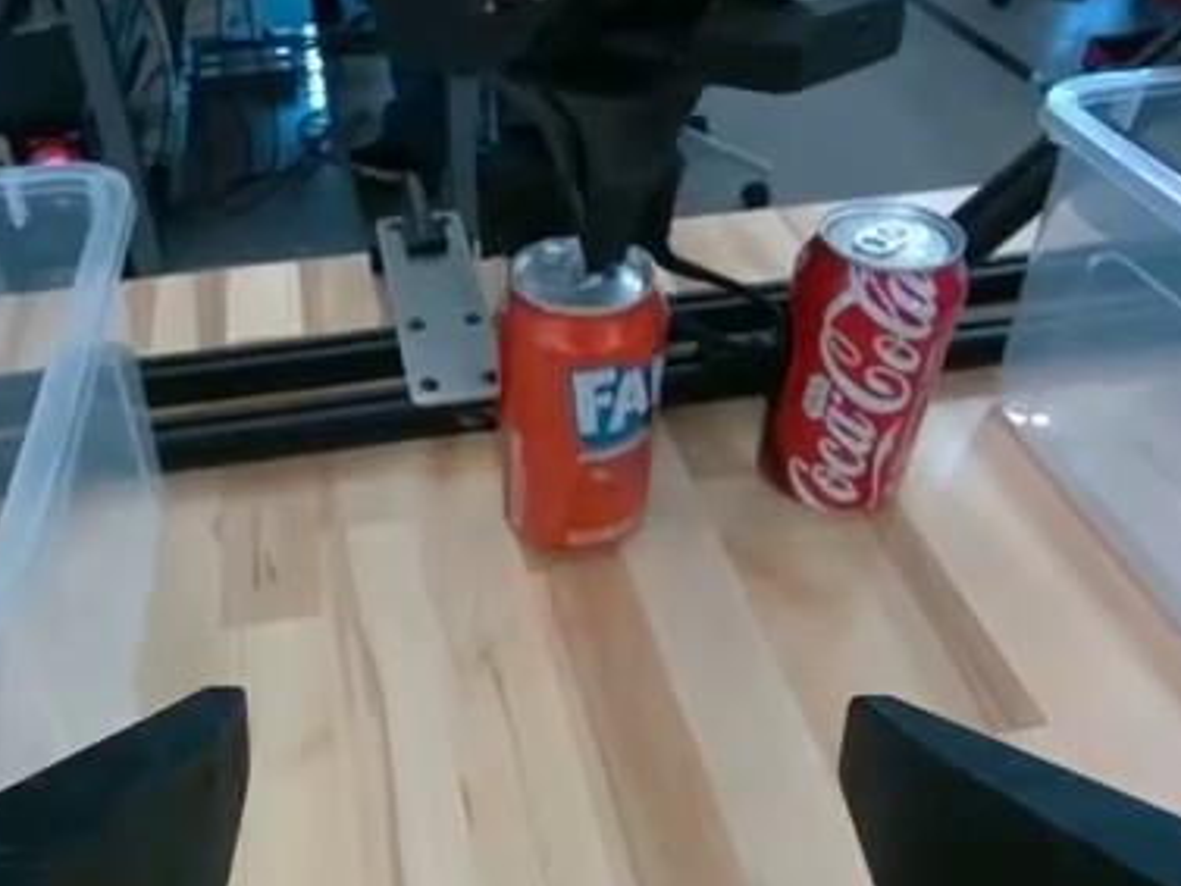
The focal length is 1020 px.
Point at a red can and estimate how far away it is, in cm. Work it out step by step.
Position in the image: (875, 349)
Endpoints: (835, 509), (896, 205)
Size in pixels = sqrt((896 - 835)**2 + (509 - 205)**2) = 310 px
True size ~ 12.9 cm
Depth = focal length * true size / size in pixels = 1020 * 12.9 / 310 = 42.4 cm
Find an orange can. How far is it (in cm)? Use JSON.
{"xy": [581, 399], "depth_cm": 38.8}
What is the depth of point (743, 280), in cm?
59.8
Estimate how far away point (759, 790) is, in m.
0.362
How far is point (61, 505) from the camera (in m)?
0.281
